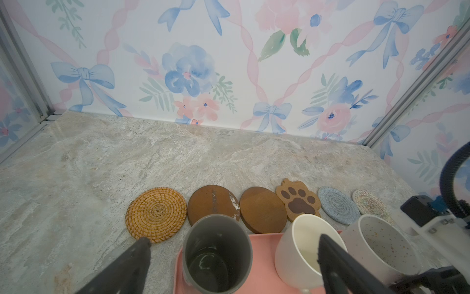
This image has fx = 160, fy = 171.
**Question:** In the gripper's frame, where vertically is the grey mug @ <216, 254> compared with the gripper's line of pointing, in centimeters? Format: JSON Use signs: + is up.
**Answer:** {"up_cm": -18.6}

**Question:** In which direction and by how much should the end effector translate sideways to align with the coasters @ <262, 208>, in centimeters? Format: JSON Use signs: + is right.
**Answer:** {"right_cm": 7.3}

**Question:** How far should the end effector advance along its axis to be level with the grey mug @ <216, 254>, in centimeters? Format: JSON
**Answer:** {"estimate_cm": 11.7}

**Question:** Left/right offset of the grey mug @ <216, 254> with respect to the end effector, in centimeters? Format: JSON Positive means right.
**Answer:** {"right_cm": -2.3}

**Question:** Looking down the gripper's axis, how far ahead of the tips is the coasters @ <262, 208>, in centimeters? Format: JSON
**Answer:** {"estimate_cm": 21.3}

